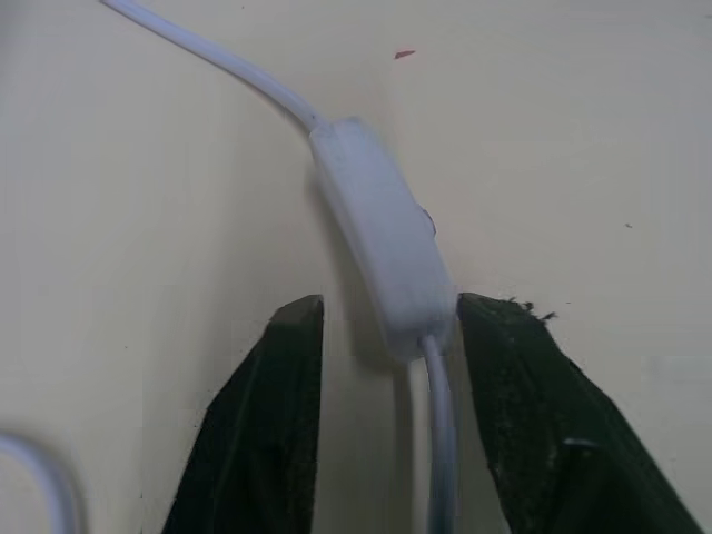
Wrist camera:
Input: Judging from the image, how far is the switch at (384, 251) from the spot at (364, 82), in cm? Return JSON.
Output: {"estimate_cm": 7.5}
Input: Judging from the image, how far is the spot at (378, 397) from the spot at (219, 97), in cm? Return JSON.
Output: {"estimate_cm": 11.2}
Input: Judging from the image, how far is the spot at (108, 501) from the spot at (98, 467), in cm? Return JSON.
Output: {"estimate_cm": 0.8}
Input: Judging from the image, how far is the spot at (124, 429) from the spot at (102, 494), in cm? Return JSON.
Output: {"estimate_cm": 1.4}
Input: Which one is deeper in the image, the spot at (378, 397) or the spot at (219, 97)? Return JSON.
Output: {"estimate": "spot at (219, 97)"}
